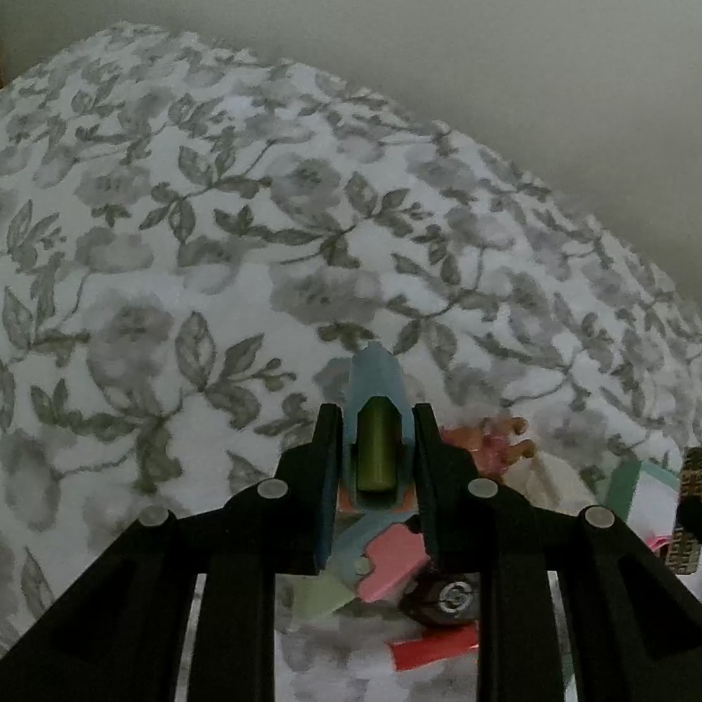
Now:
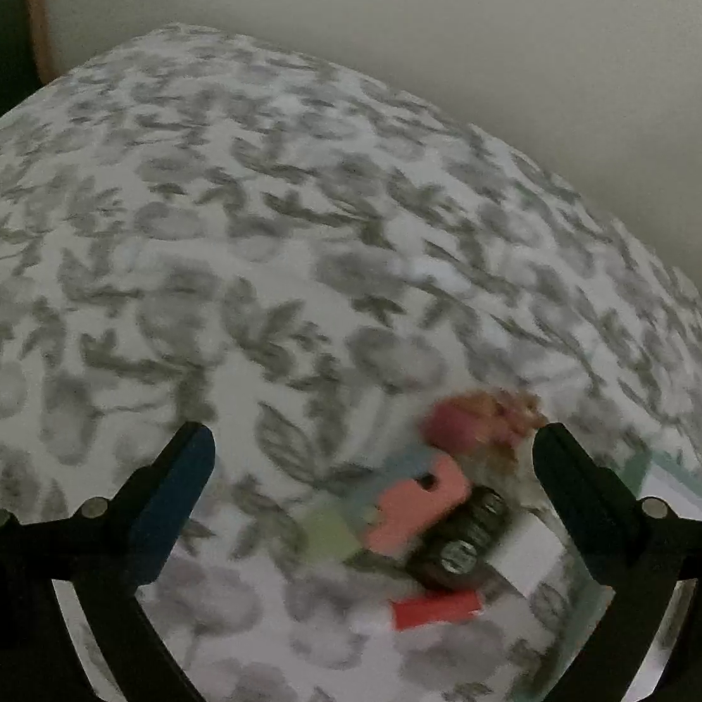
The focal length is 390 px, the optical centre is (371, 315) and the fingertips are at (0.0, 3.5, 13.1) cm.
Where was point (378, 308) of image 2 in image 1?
[346, 336]
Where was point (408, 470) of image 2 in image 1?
[395, 514]
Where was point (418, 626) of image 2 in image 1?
[419, 666]
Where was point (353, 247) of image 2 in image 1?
[315, 268]
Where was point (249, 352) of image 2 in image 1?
[210, 398]
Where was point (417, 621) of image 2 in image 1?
[417, 660]
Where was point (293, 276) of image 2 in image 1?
[251, 307]
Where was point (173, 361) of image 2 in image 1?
[129, 413]
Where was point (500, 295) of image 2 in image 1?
[476, 310]
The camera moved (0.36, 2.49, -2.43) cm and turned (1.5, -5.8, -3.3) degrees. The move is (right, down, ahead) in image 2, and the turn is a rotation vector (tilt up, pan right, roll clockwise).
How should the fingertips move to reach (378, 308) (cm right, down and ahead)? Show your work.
Match in image 1: (346, 336)
Lens distortion: small
With the camera's turn undone = (346, 336) rotated by (-1.5, 5.8, 3.3) degrees = (384, 346)
Shift in y = 346 - 308 = 38 px
Pixels from centre = 346 - 315 = 31 px
Depth = (focal length * move down - pixels from centre * move ahead) / shift = (390 * 2.49 - 31 * (-2.43)) / 38 = (971.1 - (-75.33)) / 38 = 1046.43 / 38 = 27.5 cm
Right of the camera = (x - centre x) * depth / focal length = (378 - 371) * 27.5 / 390 = 0.5 cm
Down from the camera = (y - centre y) * depth / focal length = (308 - 315) * 27.5 / 390 = -0.5 cm
Offset = (right, down, depth) - fingertips = (0.5, -0.5, 27.5) - (0.0, 3.5, 13.1) = (0.5, -4.0, 14.4) cm
Is that point where the fingertips would close? no
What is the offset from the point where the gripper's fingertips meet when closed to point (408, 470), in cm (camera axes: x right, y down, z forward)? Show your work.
Match in image 1: (395, 514)
Lens distortion: too large to triangulate
Depth by eye ~ 20.9 cm
Right of the camera ~ 2.1 cm
Down from the camera ~ 8.8 cm
Offset = (right, down, depth) - fingertips = (2.1, 8.8, 20.9) - (0.0, 3.5, 13.1) = (2.1, 5.3, 7.8) cm
Is that point where the fingertips would close? no
